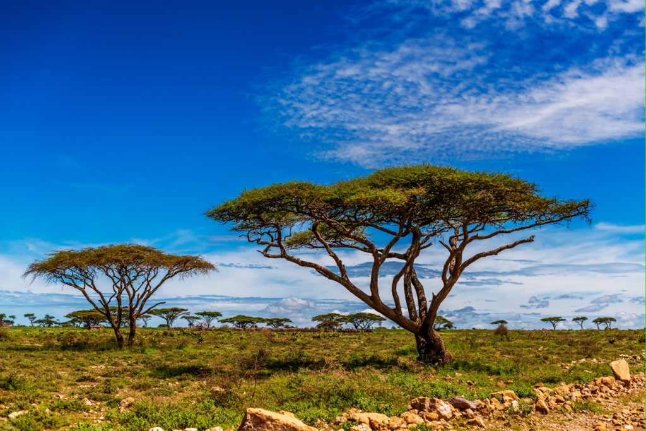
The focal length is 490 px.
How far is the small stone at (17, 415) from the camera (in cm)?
943.8
